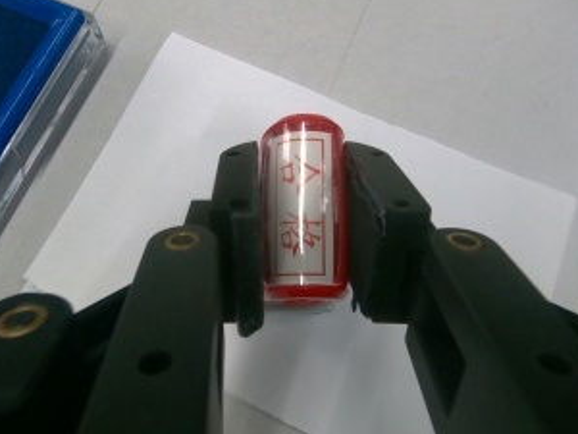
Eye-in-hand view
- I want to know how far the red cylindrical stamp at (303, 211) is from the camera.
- 10.1 centimetres
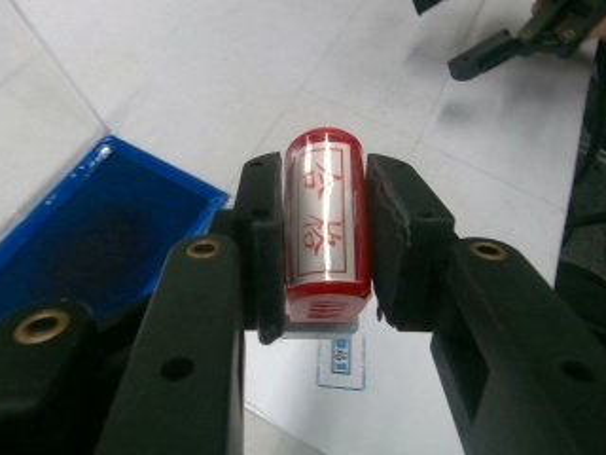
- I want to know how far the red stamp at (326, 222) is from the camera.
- 10.0 centimetres
